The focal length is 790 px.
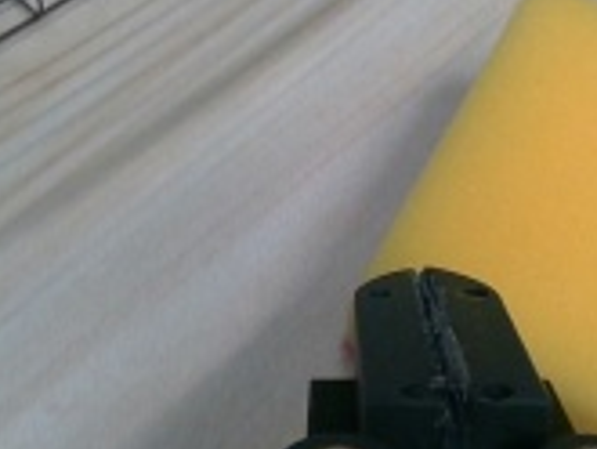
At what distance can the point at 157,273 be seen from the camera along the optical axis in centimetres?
14.2

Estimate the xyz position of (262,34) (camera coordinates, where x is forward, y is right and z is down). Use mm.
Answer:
(168, -7, -39)

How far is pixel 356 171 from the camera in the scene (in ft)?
0.50

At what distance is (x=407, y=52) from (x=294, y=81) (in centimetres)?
2.5

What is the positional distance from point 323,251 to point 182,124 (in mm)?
38

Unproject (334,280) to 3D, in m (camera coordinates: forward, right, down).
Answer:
(0.143, 0.007, 0.010)

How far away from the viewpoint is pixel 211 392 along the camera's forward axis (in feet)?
0.44

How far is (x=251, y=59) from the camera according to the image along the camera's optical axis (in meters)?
0.17

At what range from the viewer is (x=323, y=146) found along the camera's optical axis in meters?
0.16

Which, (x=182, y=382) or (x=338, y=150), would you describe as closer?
(x=182, y=382)

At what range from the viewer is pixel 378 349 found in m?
0.09

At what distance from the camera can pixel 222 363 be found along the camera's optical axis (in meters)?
0.14

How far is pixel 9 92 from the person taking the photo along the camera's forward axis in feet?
0.52

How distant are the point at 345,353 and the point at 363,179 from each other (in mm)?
35

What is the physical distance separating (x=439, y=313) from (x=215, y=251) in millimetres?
62

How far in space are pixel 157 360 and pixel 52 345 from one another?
0.059ft

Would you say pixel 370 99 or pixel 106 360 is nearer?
pixel 106 360

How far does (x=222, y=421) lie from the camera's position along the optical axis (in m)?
0.13

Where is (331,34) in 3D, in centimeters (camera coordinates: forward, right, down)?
(16.8, 0.7, -4.0)
